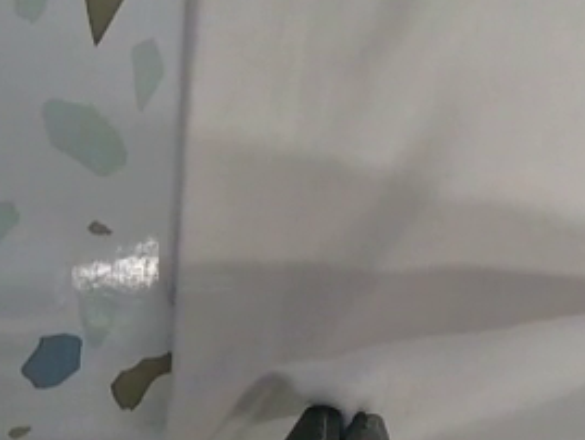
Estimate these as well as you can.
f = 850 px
The surface at <414, 18> appears at a camera distance of 21 centimeters.
The depth at the surface at <509, 175> is 23 centimeters.
Along the camera's viewing axis, the surface at <194, 364> is 22 centimeters out.
The depth at the surface at <68, 432> is 22 centimeters.
distance from the surface at <414, 18> to the surface at <68, 432> is roughly 13 centimeters
Measured from the camera, the surface at <305, 46> is 20 centimeters away.
